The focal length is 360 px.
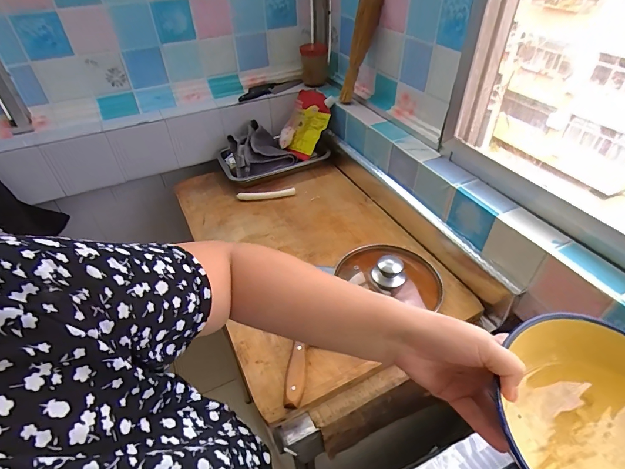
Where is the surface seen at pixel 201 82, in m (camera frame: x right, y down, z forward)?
(-0.302, -0.414, 0.980)

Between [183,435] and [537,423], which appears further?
[537,423]

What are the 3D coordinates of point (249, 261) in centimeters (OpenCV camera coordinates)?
(-6.4, 2.8, 36.5)

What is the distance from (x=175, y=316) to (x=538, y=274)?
0.54 m

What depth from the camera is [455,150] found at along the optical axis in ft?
2.37

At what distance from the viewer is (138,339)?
264mm

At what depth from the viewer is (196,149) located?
101.9cm

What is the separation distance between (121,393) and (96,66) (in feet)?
3.19

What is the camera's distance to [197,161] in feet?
3.42

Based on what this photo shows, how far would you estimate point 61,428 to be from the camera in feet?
0.61

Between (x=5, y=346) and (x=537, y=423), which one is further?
(x=537, y=423)

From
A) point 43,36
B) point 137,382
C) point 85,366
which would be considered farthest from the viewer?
point 43,36

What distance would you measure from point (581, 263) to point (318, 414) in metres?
0.45

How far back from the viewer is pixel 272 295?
35.8 cm

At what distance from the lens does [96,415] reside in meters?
0.21

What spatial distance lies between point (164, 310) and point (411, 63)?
773mm

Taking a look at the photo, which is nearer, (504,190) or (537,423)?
(537,423)

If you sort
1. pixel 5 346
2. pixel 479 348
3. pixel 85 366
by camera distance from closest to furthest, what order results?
pixel 5 346
pixel 85 366
pixel 479 348

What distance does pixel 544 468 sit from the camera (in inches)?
11.73

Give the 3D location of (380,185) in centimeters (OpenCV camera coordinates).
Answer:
(17.1, -12.2, 90.0)

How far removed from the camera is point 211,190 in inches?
37.66

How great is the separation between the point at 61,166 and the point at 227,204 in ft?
1.44

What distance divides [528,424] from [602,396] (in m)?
0.07
